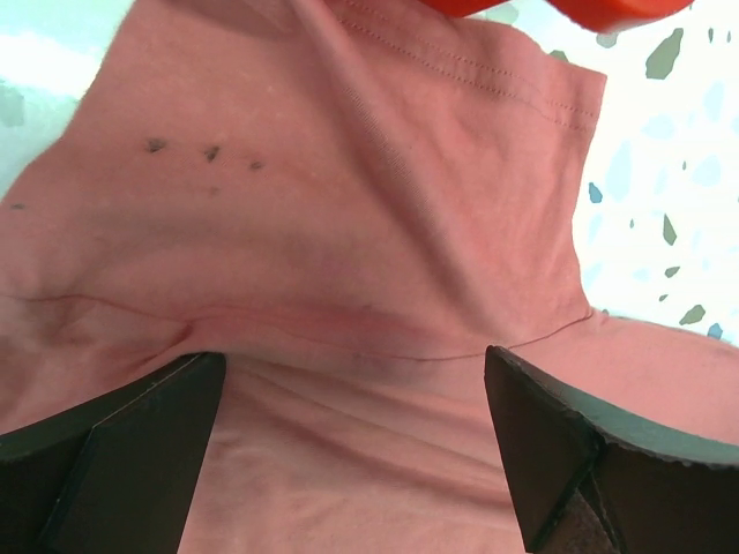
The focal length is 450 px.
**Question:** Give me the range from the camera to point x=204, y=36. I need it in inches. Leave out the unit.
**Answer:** 5.0

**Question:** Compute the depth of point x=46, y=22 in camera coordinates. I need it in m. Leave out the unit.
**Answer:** 0.114

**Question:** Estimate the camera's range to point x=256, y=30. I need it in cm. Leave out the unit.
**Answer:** 13.0

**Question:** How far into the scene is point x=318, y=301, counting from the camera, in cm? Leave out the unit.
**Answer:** 15.6

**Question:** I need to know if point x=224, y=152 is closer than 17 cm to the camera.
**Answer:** Yes.

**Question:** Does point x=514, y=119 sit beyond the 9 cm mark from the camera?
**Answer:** Yes.

